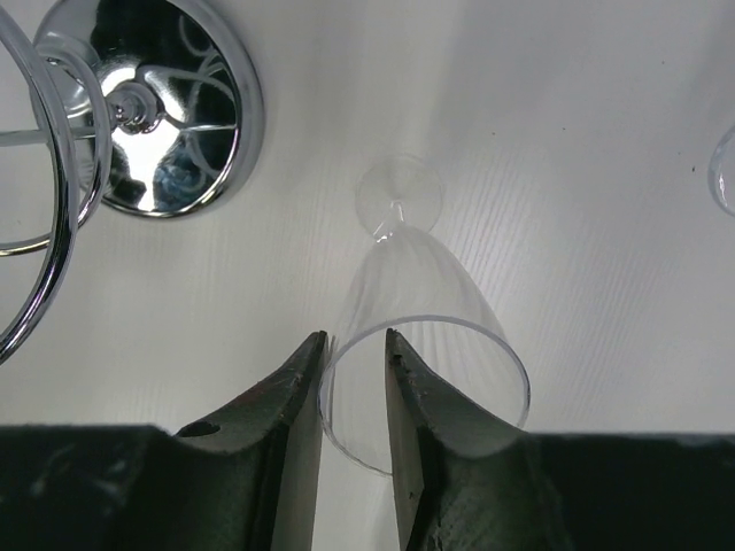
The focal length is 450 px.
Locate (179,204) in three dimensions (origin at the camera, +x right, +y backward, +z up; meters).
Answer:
(-0.126, -0.300, 0.050)

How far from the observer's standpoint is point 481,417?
8.0cm

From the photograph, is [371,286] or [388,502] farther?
[388,502]

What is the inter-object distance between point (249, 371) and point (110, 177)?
0.565 ft

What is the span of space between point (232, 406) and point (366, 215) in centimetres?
23.5

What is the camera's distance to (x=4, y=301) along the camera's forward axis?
1.153ft

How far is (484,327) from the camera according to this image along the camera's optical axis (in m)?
0.33

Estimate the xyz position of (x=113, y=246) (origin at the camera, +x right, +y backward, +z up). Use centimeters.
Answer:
(-18.7, -32.9, 2.4)

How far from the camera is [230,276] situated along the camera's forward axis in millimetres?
331

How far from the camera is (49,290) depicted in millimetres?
128

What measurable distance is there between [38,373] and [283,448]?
0.41m

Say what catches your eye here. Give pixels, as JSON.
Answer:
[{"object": "upright glass", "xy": [427, 288]}]

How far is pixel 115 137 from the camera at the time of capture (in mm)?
286

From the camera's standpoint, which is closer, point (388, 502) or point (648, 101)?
point (648, 101)

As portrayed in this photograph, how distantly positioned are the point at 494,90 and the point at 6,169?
338 mm

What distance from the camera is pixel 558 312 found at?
1.062 feet

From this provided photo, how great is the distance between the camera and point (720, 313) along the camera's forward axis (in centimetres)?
31.6

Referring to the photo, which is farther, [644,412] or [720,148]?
[644,412]
